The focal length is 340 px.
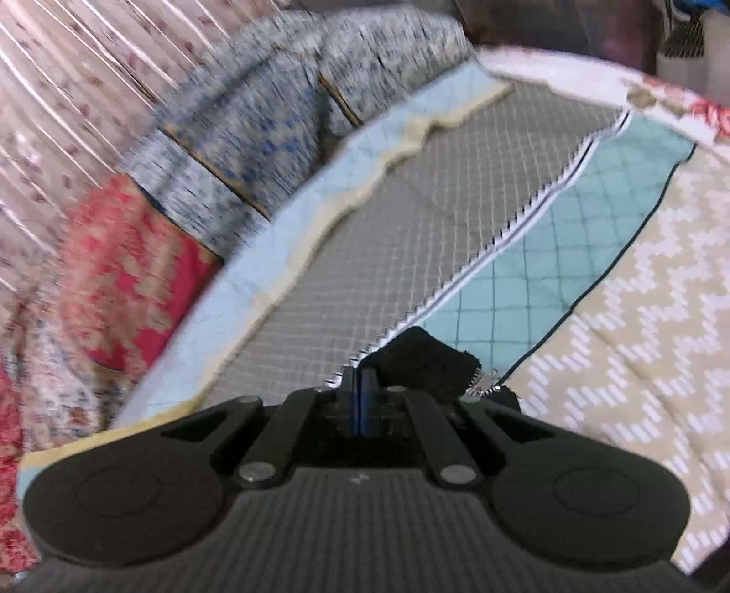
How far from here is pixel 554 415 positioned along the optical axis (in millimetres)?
163

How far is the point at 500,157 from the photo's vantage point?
0.28 meters

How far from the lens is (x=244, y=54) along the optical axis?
0.45 metres

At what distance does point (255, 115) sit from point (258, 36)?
283 millimetres

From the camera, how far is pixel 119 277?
0.36m

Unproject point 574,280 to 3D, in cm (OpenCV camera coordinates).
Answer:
(13.9, -0.9, 19.3)

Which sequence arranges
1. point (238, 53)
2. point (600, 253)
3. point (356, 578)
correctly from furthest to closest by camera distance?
point (238, 53) > point (600, 253) > point (356, 578)

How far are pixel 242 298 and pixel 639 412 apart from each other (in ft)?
1.21

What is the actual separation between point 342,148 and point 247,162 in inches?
4.87

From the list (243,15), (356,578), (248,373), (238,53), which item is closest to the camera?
(356,578)

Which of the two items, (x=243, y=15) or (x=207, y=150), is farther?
(x=243, y=15)

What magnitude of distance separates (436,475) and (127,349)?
462 millimetres

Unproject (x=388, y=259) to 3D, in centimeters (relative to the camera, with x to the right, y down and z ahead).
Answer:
(2.2, -3.0, 29.4)

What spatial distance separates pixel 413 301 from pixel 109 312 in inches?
15.26

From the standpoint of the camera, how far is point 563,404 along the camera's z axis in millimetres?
163

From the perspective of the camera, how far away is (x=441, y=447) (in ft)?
0.21

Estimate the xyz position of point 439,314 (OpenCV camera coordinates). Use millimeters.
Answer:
(54, 14, 240)

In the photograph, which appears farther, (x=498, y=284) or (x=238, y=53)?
(x=238, y=53)

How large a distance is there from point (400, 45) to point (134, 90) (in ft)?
2.84

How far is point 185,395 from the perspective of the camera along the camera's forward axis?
1.098 ft

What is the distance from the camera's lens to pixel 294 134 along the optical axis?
39.4 cm

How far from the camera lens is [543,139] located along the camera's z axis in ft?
0.87

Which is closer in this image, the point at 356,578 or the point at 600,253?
the point at 356,578
